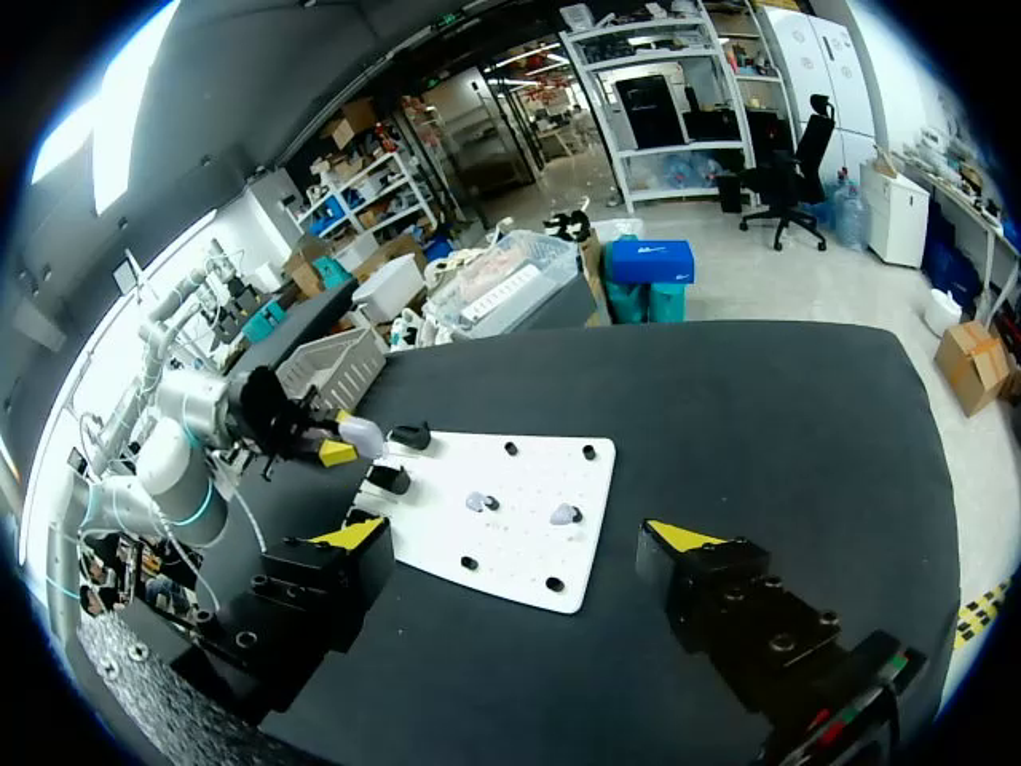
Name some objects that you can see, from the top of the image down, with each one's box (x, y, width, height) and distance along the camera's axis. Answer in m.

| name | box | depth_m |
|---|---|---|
| clear plastic bin | [429, 230, 150, 108] | 0.847 |
| cardboard box | [351, 235, 75, 47] | 2.749 |
| cardboard box | [284, 235, 46, 63] | 2.822 |
| blue box | [606, 239, 88, 45] | 1.136 |
| teal bin | [649, 282, 37, 42] | 1.146 |
| teal bin | [242, 300, 44, 43] | 1.713 |
| white plastic basket | [278, 329, 108, 83] | 0.514 |
| white pegboard | [354, 432, 262, 181] | 0.286 |

